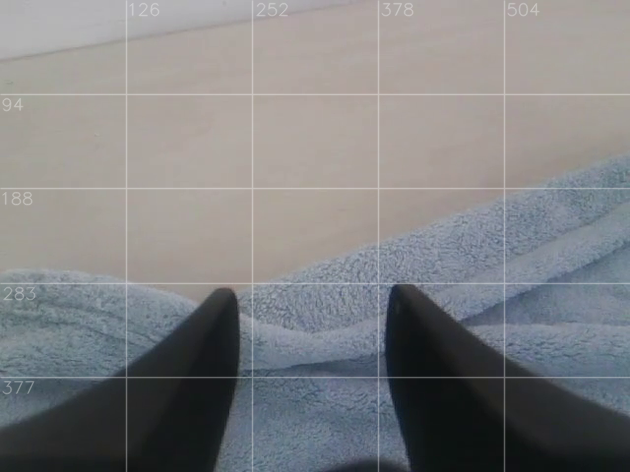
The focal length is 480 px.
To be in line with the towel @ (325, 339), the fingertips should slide 0.4 centimetres right.
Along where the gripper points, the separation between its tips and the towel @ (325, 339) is 8.2 centimetres.
